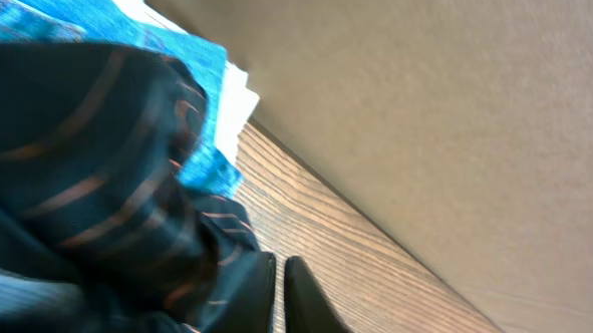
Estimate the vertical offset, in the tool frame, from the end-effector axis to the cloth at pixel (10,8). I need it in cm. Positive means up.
6.7
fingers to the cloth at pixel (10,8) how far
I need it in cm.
14.9
